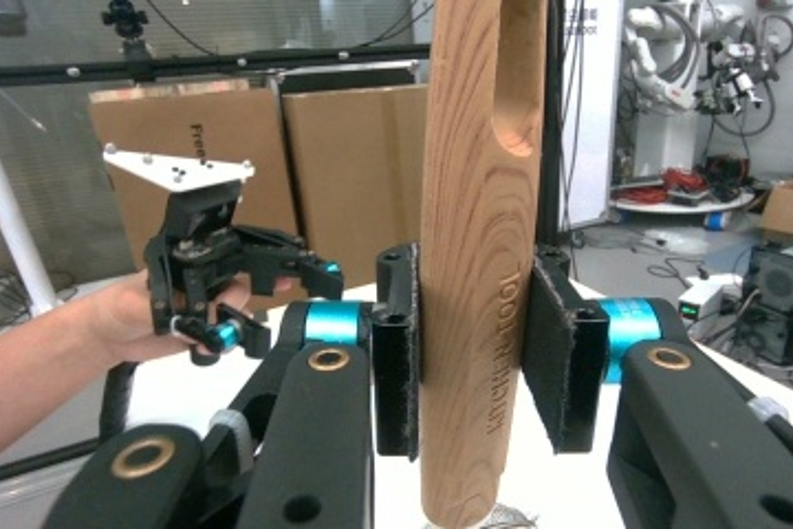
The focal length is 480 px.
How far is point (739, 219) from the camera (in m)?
2.865
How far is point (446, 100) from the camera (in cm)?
8.0
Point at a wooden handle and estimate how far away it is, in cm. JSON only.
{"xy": [487, 45], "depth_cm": 7.6}
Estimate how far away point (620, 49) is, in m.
2.463
